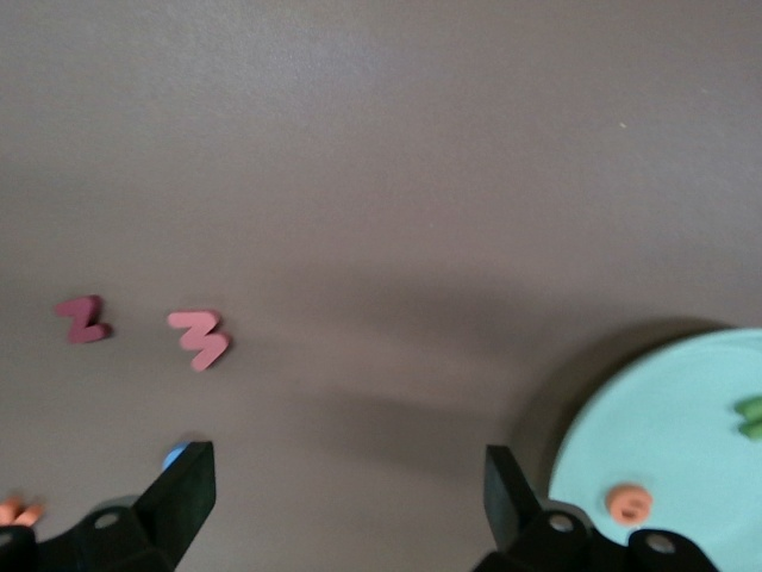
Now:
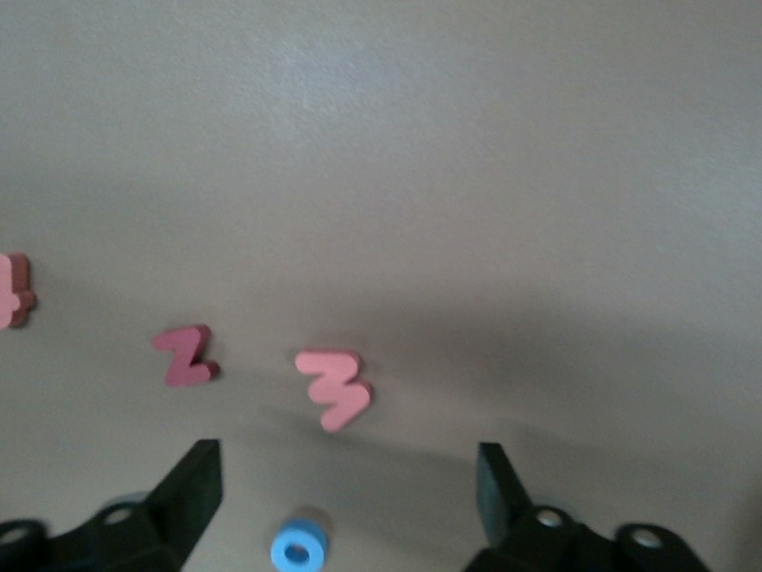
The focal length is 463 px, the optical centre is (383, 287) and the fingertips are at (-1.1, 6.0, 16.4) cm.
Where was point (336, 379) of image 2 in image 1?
[200, 331]
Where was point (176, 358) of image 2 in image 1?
[75, 322]
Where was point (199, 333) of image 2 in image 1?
[92, 301]
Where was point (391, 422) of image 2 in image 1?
[245, 362]
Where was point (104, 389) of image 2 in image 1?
[17, 349]
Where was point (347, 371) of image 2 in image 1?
[208, 325]
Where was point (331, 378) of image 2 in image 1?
[196, 331]
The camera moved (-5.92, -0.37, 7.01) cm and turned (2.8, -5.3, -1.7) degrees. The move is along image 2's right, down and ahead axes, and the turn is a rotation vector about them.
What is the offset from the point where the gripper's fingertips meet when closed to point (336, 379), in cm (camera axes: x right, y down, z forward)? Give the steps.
Same point in image 1: (200, 331)
Lens distortion: small
Without the rotation = (200, 331) rotated by (-2.8, 5.3, 1.7) degrees = (246, 348)
Disparity in x = 246 - 336 = -90 px
Pixels from centre = 246 - 383 = -137 px
Depth = (focal length * move right - pixels from centre * move ahead) / disparity = (463 * (-5.92) - (-137) * 7.01) / (-90) = (-2740.96 - (-960.37)) / (-90) = -1780.59 / (-90) = 19.8 cm
Right of the camera = (x - centre x) * depth / focal length = (336 - 383) * 19.8 / 463 = -2.0 cm
Down from the camera = (y - centre y) * depth / focal length = (379 - 287) * 19.8 / 463 = 3.9 cm
From the fingertips = (right, down, depth) - fingertips = (-2.0, 3.9, 19.8) - (-1.1, 6.0, 16.4) = (-0.9, -2.1, 3.4) cm
Between the fingers? no
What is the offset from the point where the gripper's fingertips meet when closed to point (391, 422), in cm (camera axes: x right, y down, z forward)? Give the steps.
Same point in image 1: (245, 362)
Lens distortion: small
Without the rotation = (245, 362) rotated by (-2.8, 5.3, 1.7) degrees = (287, 380)
Disparity in x = 287 - 391 = -104 px
Pixels from centre = 287 - 383 = -96 px
Depth = (focal length * move right - pixels from centre * move ahead) / disparity = (463 * (-5.92) - (-96) * 7.01) / (-104) = (-2740.96 - (-672.96)) / (-104) = -2068 / (-104) = 19.9 cm
Right of the camera = (x - centre x) * depth / focal length = (391 - 383) * 19.9 / 463 = 0.3 cm
Down from the camera = (y - centre y) * depth / focal length = (422 - 287) * 19.9 / 463 = 5.8 cm
From the fingertips = (right, down, depth) - fingertips = (0.3, 5.8, 19.9) - (-1.1, 6.0, 16.4) = (1.4, -0.2, 3.5) cm
Between the fingers? no
